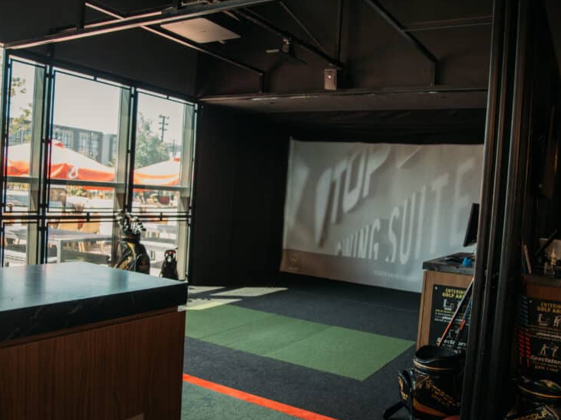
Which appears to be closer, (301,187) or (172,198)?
(172,198)

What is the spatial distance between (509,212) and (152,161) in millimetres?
4780

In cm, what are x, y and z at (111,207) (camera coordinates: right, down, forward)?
(-191, -3, 606)

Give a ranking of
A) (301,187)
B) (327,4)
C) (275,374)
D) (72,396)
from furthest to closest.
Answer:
(301,187), (327,4), (275,374), (72,396)

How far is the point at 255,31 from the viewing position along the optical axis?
6.70 m

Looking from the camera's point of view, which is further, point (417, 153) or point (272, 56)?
point (417, 153)

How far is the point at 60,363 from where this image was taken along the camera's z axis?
1.16 metres

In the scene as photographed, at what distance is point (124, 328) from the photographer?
1.28 m

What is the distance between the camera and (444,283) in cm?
390

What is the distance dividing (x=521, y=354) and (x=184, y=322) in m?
2.74

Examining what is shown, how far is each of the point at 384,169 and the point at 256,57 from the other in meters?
2.56

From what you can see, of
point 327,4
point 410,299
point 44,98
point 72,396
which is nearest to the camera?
point 72,396

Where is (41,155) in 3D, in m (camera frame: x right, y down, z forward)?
(-2.31, -0.52, 5.19)

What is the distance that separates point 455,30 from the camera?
5373 millimetres

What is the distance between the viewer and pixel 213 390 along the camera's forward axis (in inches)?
140

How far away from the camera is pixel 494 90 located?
2695 mm

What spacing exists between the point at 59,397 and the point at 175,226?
592 centimetres

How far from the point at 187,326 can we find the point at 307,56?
333 centimetres

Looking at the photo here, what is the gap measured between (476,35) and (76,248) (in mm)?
4630

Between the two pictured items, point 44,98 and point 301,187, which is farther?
point 301,187

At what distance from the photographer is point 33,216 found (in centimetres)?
517

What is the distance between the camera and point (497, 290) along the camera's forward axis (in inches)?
107

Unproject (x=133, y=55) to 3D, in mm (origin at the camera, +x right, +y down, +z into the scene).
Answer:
(-1679, -1764, 6139)
